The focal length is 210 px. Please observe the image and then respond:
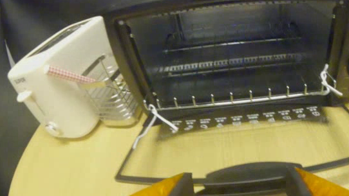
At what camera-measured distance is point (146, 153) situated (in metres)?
0.298

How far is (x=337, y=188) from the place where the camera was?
85 millimetres

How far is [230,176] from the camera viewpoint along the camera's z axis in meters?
0.219

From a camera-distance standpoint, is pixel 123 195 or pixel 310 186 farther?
pixel 123 195

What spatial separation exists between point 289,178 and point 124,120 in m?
0.282

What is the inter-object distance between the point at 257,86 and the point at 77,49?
313 millimetres

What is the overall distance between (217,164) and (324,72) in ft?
0.664

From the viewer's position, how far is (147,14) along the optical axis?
198 mm

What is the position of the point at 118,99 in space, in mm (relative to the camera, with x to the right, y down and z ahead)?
(-92, 3, 329)

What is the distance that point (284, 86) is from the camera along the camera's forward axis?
0.283m

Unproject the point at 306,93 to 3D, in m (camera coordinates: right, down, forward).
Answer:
(0.192, -0.005, 0.258)

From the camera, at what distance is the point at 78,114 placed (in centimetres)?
33.5

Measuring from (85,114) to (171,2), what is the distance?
264 mm

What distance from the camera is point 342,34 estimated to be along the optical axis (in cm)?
16.9

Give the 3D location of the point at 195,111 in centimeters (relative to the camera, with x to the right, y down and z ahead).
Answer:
(3.1, 2.3, 30.2)

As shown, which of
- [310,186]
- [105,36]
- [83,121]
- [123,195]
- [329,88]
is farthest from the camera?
[105,36]

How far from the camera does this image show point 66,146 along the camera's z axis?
0.365 metres

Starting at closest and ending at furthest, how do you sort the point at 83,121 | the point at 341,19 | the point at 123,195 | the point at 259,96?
the point at 341,19
the point at 123,195
the point at 259,96
the point at 83,121

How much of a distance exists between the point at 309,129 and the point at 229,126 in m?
0.118

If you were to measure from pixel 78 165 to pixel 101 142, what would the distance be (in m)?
0.068

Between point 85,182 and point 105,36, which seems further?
point 105,36

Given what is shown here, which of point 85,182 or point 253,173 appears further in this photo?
point 85,182

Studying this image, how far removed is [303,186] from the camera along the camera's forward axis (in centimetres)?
10.1
